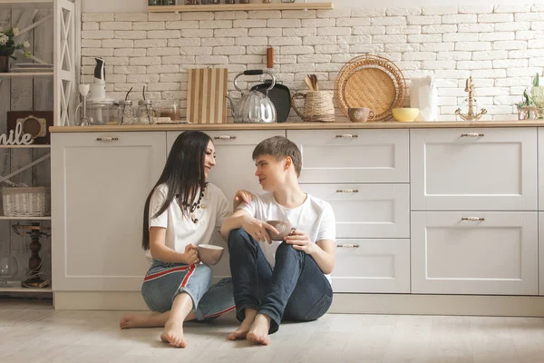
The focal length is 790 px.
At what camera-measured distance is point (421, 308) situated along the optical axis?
3930 millimetres

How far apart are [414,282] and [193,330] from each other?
3.73 feet

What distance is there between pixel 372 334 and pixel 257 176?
100 centimetres

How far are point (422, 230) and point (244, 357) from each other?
1310 mm

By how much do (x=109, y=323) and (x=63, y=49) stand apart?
168cm

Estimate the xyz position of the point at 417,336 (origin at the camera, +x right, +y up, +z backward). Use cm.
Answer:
(63, -67, -341)

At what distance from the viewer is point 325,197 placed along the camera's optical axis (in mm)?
3947

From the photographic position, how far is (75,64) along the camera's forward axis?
184 inches

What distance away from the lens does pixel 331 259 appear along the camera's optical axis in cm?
362

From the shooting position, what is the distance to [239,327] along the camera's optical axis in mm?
3400

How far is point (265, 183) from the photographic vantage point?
148 inches

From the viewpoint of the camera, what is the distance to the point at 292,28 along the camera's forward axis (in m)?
4.58

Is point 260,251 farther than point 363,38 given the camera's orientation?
No

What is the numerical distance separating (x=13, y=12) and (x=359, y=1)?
2.06 metres

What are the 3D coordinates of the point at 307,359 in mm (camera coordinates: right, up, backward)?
(136, -675, -2977)

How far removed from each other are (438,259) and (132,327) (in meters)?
1.52

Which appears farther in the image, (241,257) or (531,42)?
(531,42)

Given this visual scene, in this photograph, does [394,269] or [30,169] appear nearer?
[394,269]

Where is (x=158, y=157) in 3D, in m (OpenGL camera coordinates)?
(-0.59, 0.12, -4.05)

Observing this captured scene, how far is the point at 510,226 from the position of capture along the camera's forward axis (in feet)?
12.6

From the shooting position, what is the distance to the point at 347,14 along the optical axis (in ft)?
14.9
